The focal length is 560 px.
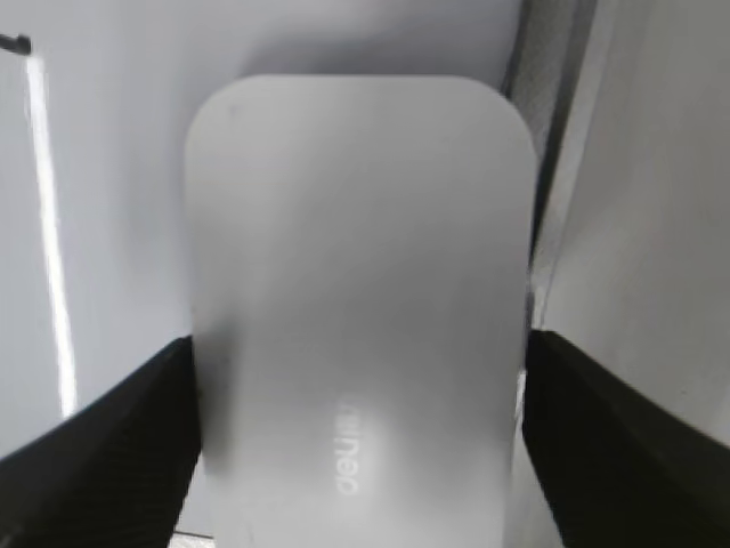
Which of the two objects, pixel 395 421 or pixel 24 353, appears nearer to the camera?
pixel 395 421

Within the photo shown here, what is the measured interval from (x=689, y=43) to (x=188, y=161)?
0.356 feet

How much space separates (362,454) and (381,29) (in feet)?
0.285

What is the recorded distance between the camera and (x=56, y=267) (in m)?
0.145

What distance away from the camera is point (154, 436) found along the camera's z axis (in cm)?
9.4

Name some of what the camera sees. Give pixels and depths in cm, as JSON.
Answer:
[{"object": "eraser", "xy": [359, 297], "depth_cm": 10.0}]

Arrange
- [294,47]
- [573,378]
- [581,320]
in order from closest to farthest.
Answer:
[573,378] → [294,47] → [581,320]

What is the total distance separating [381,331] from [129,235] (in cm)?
7.6

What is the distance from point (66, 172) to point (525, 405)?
0.391ft

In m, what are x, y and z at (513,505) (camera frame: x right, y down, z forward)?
(0.043, 0.075, 0.168)

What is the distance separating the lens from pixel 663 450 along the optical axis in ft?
0.250

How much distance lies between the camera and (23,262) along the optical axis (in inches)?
5.73

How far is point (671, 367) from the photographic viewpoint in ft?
0.487

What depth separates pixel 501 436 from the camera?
106 millimetres

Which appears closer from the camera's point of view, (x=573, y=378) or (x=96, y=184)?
(x=573, y=378)

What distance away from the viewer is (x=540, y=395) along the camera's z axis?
0.110 metres

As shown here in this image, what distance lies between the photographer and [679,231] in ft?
0.448

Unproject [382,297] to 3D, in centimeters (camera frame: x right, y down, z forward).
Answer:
(0.3, 0.8, 9.9)
